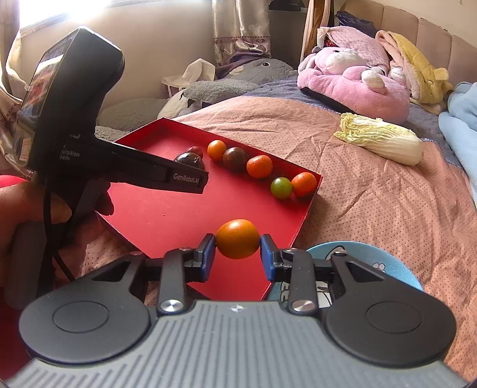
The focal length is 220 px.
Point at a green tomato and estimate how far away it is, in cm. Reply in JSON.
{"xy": [280, 187], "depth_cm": 30.6}
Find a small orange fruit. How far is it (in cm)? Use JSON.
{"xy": [303, 184], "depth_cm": 30.6}
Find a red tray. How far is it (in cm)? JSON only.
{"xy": [158, 221], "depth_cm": 27.5}
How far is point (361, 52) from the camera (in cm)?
88.7
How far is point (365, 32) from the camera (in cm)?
101.9
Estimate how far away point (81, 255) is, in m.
0.13
